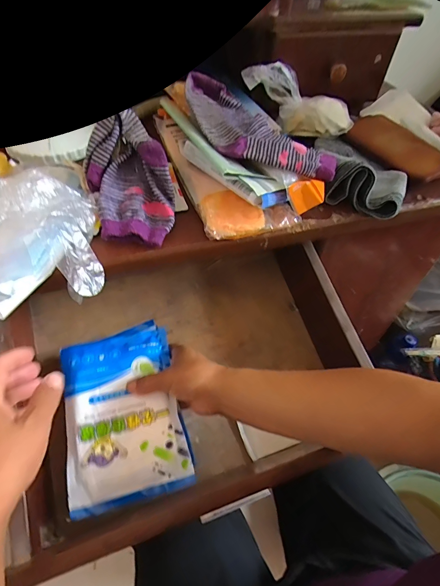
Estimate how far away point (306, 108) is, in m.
0.452
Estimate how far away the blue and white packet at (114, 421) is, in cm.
38.5
